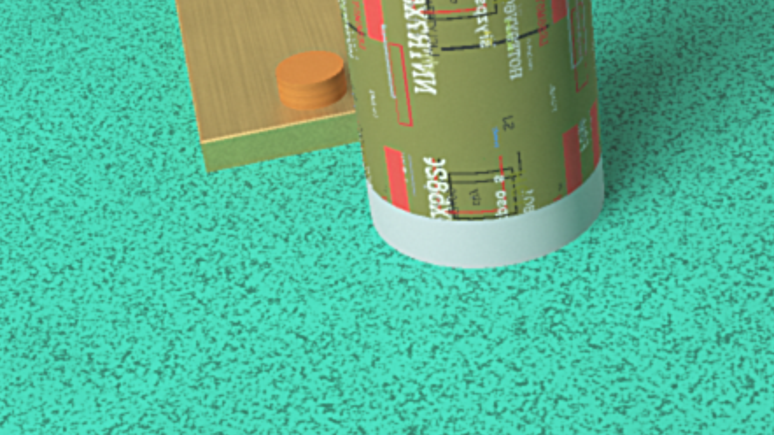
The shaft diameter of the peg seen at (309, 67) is 21 millimetres.
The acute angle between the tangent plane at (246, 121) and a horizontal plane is 0°.
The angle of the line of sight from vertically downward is 57°.
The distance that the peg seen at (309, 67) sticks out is 9 millimetres.
